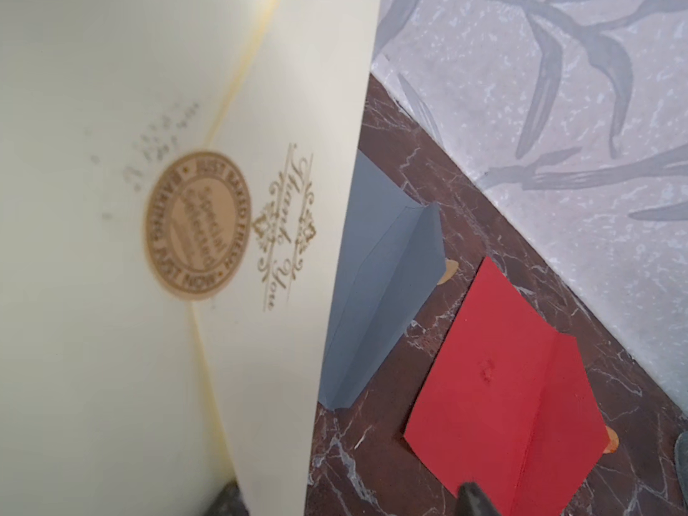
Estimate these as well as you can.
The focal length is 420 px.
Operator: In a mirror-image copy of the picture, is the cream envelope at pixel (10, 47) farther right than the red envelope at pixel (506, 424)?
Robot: yes
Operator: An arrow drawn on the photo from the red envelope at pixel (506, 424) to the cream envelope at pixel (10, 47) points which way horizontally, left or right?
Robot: left
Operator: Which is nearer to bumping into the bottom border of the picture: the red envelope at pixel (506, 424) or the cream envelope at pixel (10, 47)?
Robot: the red envelope
